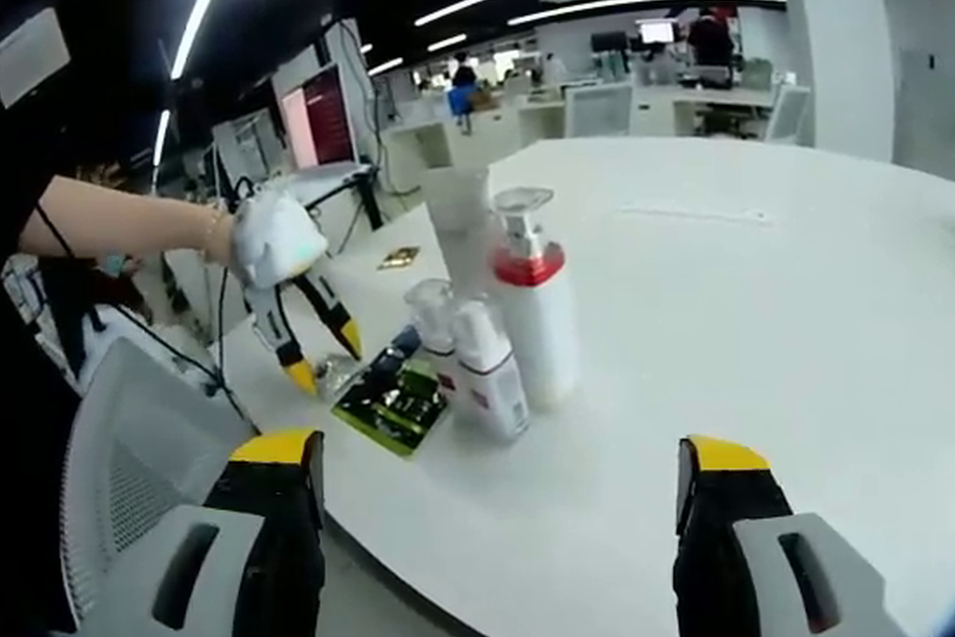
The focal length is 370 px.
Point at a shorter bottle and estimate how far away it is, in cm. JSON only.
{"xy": [489, 369], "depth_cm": 21.6}
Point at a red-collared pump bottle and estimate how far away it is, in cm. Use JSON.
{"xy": [531, 295], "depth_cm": 21.9}
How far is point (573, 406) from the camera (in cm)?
26.9
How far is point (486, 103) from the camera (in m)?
2.933
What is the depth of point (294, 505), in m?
0.063
